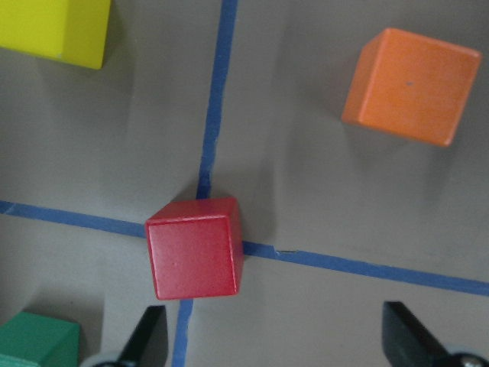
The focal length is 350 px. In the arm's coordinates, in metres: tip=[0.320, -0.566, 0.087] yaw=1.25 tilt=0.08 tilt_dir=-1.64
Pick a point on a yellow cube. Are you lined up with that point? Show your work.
Yellow cube: pixel (65, 30)
Where the gripper would land: (273, 252)
Error right in the image ≈ -0.109 m
Error up in the image ≈ 0.139 m
Image right, in the arm's axes = (cos(yaw), sin(yaw)) = (cos(1.25), sin(1.25)) = (0.315, 0.949)
Image up, in the arm's axes = (-sin(yaw), cos(yaw)) = (-0.949, 0.315)
Move = error right * image right + error up * image up = -0.109 * (0.315, 0.949) + 0.139 * (-0.949, 0.315) = (-0.166, -0.060) m
New position = tip + move = (0.320, -0.566) + (-0.166, -0.060) = (0.154, -0.626) m
Distance to move = sqrt((-0.166)^2 + (-0.060)^2) = 0.177 m
Lined up (within 0.02 m)? 0.177 >= 0.02, so no
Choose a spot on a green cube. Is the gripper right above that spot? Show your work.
Green cube: pixel (36, 340)
Where the gripper would land: (273, 252)
Error right in the image ≈ -0.165 m
Error up in the image ≈ -0.056 m
Image right, in the arm's axes = (cos(yaw), sin(yaw)) = (cos(1.25), sin(1.25)) = (0.315, 0.949)
Image up, in the arm's axes = (-sin(yaw), cos(yaw)) = (-0.949, 0.315)
Move = error right * image right + error up * image up = -0.165 * (0.315, 0.949) + (-0.056) * (-0.949, 0.315) = (0.001, -0.174) m
New position = tip + move = (0.320, -0.566) + (0.001, -0.174) = (0.321, -0.740) m
Distance to move = sqrt(0.001^2 + (-0.174)^2) = 0.174 m
Lined up (within 0.02 m)? 0.174 >= 0.02, so no
